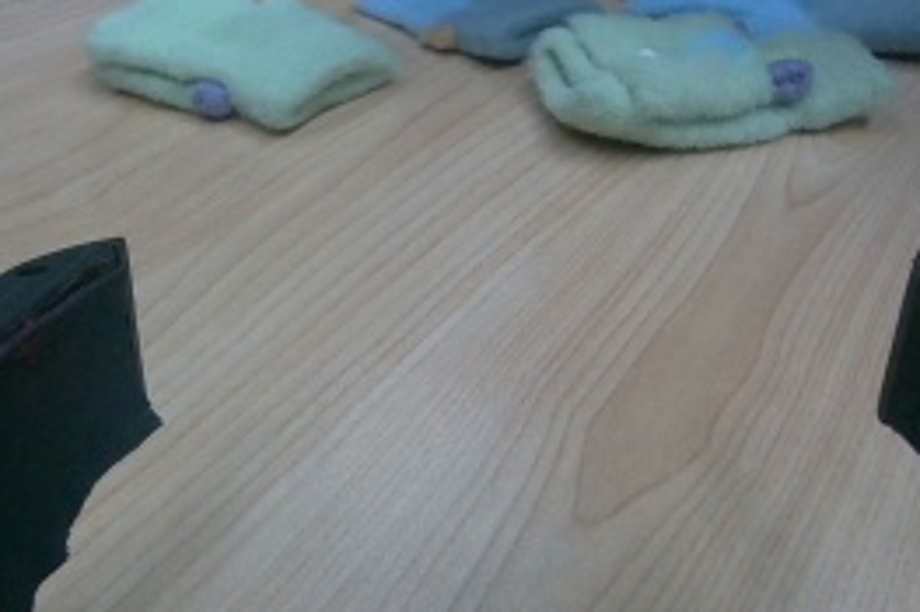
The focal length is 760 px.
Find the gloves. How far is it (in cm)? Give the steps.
Location: (236, 50)
Edges: (100, 21), (383, 86)
Size in the image = √((383 - 100)² + (86 - 21)²) = 290 px
Actual size ≈ 11.4 cm
Distance = focal length × actual size / size in the image = 760 × 11.4 / 290 = 29.9 cm
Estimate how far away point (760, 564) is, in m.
0.14
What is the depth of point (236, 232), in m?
0.22
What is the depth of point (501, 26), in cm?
29.8
